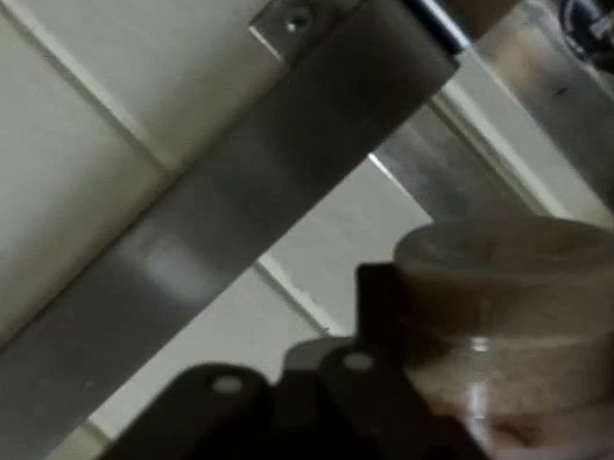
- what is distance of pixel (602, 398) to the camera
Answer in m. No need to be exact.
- It's about 0.15 m away.
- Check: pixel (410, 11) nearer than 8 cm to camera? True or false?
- false
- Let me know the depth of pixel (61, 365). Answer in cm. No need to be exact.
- Depth: 22 cm.
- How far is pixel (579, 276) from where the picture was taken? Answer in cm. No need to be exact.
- 14 cm, roughly.
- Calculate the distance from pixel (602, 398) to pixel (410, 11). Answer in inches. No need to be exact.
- Around 4 in, point to point.
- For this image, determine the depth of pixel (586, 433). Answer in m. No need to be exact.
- The camera is 0.15 m from pixel (586, 433).
